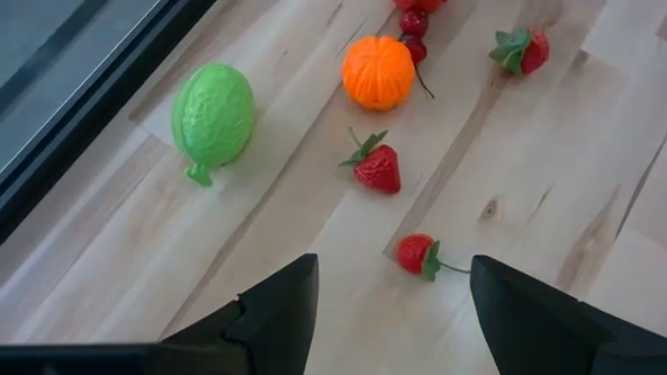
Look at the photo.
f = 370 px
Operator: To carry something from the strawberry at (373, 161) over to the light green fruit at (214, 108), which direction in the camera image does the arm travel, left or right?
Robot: Left.
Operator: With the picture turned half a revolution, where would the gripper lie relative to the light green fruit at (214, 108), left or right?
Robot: Left.
